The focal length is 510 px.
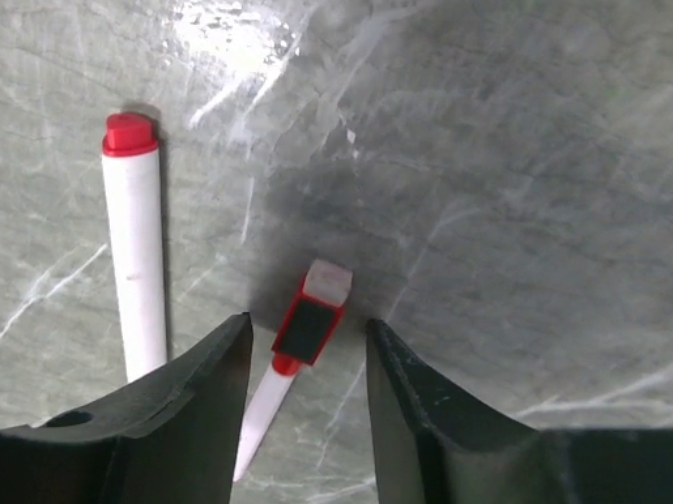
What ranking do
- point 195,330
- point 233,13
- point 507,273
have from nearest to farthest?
point 233,13 → point 507,273 → point 195,330

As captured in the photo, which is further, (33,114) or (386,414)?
(33,114)

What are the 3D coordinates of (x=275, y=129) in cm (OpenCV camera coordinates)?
(-1.5, -2.9, 12.2)

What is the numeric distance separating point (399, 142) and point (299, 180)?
2.6 centimetres

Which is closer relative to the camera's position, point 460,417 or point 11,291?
point 460,417

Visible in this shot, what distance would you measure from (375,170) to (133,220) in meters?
0.062

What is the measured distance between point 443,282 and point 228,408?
2.59 inches

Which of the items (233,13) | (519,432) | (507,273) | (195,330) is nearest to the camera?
(519,432)

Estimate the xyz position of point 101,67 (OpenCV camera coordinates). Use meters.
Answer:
(-0.055, -0.043, 0.120)

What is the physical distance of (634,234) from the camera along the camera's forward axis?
124mm

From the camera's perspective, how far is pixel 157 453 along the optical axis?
66mm

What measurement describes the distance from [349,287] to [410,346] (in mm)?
29

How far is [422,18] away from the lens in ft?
0.345

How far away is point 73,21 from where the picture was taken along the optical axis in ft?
0.377

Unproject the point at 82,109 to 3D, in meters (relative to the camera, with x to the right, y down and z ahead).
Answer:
(-0.063, -0.035, 0.126)

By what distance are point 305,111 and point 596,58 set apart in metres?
0.062

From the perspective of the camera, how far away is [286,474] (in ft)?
0.654

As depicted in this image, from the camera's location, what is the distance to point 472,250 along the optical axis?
5.22 inches

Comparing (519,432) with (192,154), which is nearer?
(519,432)

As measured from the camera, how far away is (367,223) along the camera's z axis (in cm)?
13.3

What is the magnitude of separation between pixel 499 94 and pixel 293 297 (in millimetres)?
77

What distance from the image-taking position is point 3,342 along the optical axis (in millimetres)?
180

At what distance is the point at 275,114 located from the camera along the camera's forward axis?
120mm
